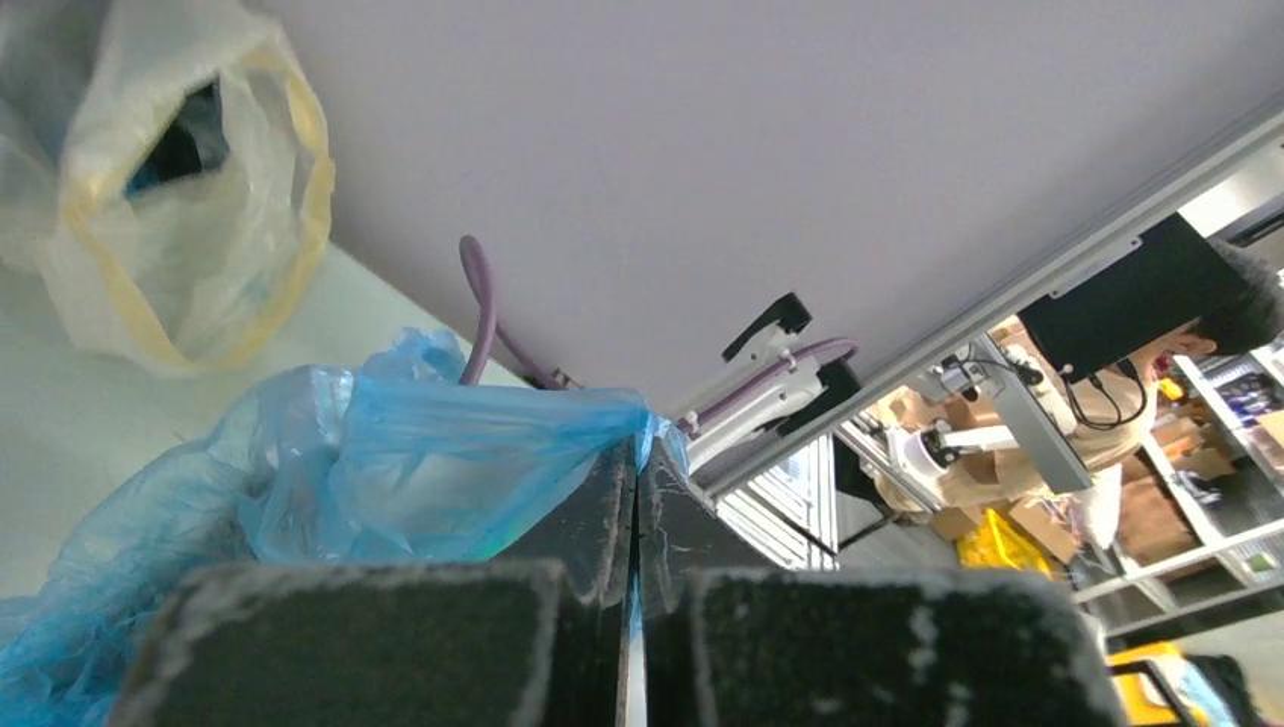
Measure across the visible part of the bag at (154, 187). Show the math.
True size ≈ 25.8 cm
Endpoints: (58, 187), (332, 187)
Size in the image = 332 - 58 = 274 px
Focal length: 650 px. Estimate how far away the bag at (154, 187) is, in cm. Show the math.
Distance = focal length · true size / size in the image = 650 · 25.8 / 274 = 61.2 cm
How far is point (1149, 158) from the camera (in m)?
0.649
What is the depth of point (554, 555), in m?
0.080
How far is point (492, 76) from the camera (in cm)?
68.5
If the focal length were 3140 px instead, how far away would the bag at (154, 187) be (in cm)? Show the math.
Distance = focal length · true size / size in the image = 3140 · 25.8 / 274 = 295.7 cm
